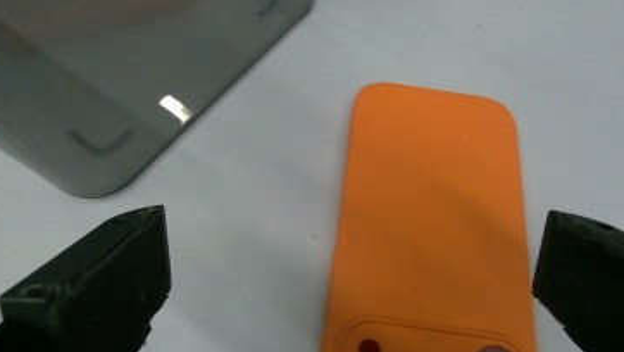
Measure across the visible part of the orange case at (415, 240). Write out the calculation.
Real size ≈ 7.5 cm
Endpoints: (338, 240), (524, 240)
Apparent size = 524 − 338 = 186 px
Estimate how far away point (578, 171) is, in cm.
17.1
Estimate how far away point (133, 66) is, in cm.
18.2
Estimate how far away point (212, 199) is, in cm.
15.8
